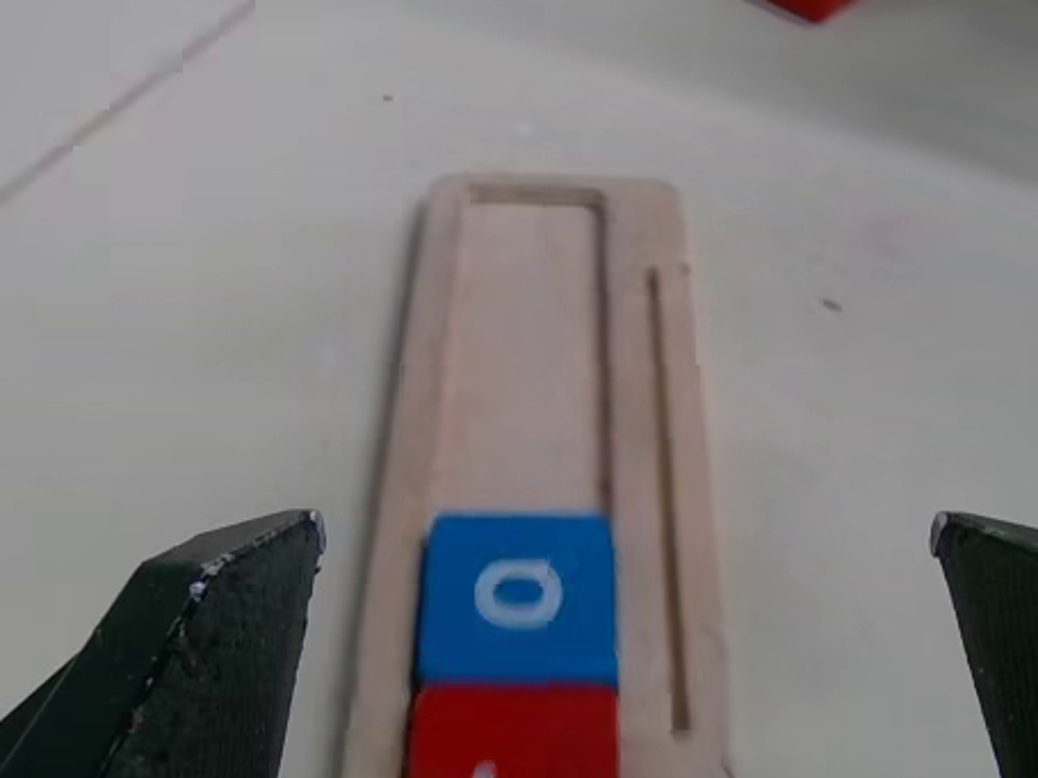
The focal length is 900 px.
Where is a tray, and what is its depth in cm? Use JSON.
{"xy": [548, 384], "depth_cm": 17.5}
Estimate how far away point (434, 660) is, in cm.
13.3
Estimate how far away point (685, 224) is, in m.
0.203
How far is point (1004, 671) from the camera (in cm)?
8.8
